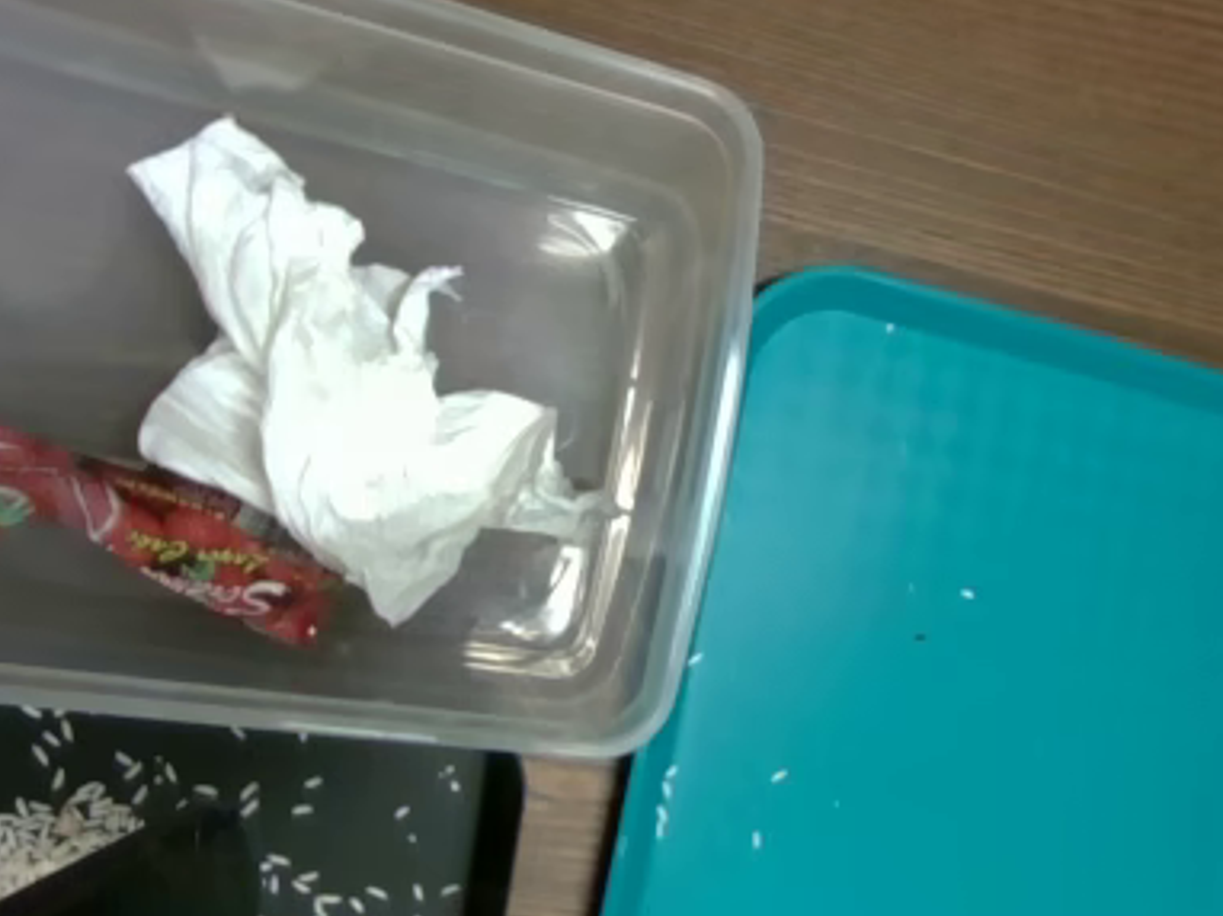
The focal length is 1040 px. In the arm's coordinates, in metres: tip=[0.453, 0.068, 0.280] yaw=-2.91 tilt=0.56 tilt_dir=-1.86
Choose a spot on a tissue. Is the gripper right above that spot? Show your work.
Tissue: pixel (299, 414)
Spot straight below the gripper: (516, 606)
Offset right in the image ≈ -0.067 m
Offset up in the image ≈ 0.060 m
Image right, in the arm's axes = (cos(yaw), sin(yaw)) = (cos(-2.91), sin(-2.91)) = (-0.973, -0.230)
Image up, in the arm's axes = (-sin(yaw), cos(yaw)) = (0.230, -0.973)
Move = offset right · image right + offset up · image up = -0.067 · (-0.973, -0.230) + 0.060 · (0.230, -0.973) = (0.079, -0.043) m
Target = tip + move = (0.453, 0.068) + (0.079, -0.043) = (0.532, 0.025) m
Length of the move = √(0.079² + (-0.043)²) = 0.090 m
Lined up (within 0.02 m)? 0.090 ≥ 0.02, so no
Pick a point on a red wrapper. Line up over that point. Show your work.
Red wrapper: pixel (1, 478)
Spot straight below the gripper: (516, 606)
Offset right in the image ≈ -0.150 m
Offset up in the image ≈ 0.040 m
Image right, in the arm's axes = (cos(yaw), sin(yaw)) = (cos(-2.91), sin(-2.91)) = (-0.973, -0.230)
Image up, in the arm's axes = (-sin(yaw), cos(yaw)) = (0.230, -0.973)
Move = offset right · image right + offset up · image up = -0.150 · (-0.973, -0.230) + 0.040 · (0.230, -0.973) = (0.155, -0.004) m
Target = tip + move = (0.453, 0.068) + (0.155, -0.004) = (0.608, 0.064) m
Length of the move = √(0.155² + (-0.004)²) = 0.155 m
Lined up already (within 0.02 m)? 0.155 ≥ 0.02, so no
